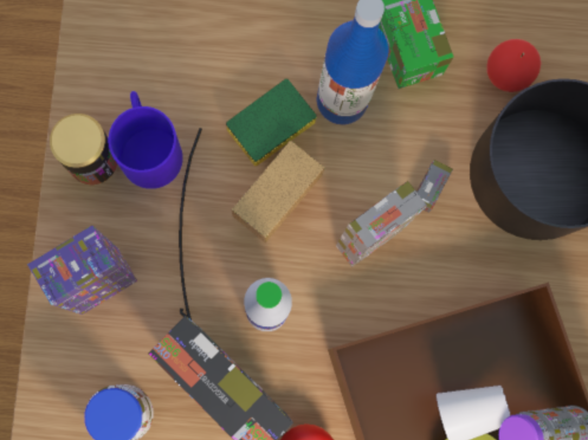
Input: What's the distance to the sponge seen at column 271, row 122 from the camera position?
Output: 1.17 meters
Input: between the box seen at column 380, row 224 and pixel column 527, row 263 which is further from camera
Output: Pixel column 527, row 263
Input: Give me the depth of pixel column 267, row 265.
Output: 1.16 meters
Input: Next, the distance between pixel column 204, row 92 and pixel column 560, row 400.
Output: 0.67 meters
